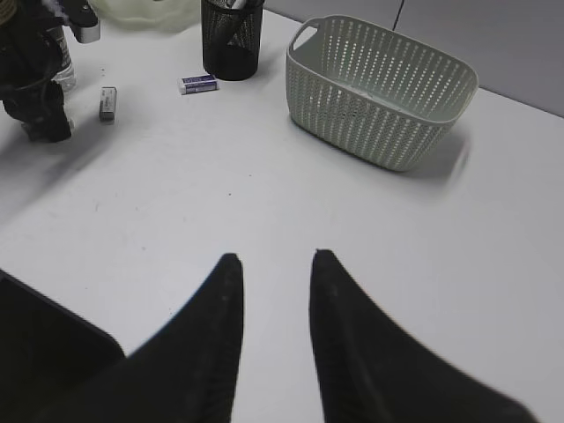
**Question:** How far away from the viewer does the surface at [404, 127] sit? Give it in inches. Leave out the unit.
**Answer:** 17.6

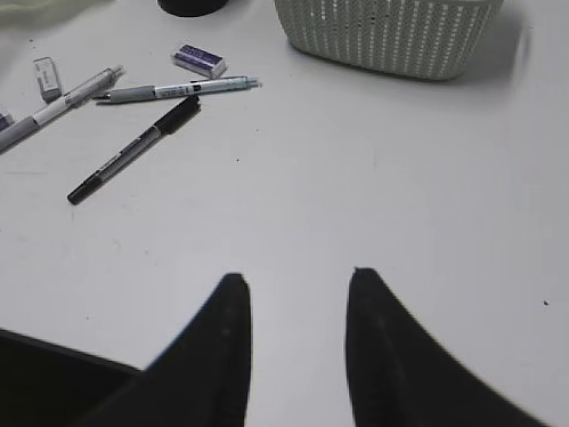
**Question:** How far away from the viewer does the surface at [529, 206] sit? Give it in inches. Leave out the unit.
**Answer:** 15.9

